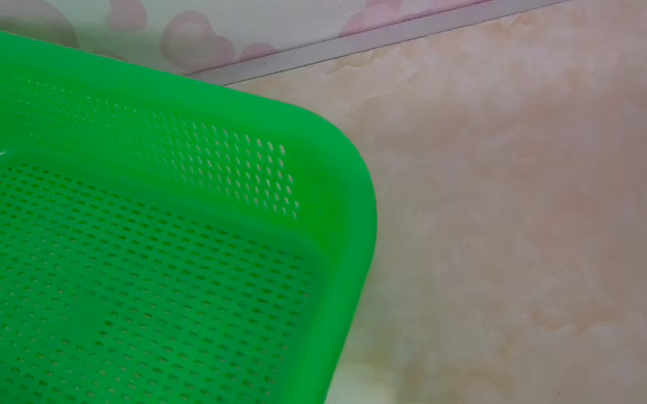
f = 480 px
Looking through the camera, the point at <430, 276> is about 304 millimetres away.
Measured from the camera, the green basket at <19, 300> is 349 millimetres away.
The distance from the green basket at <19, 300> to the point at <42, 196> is 75 millimetres.
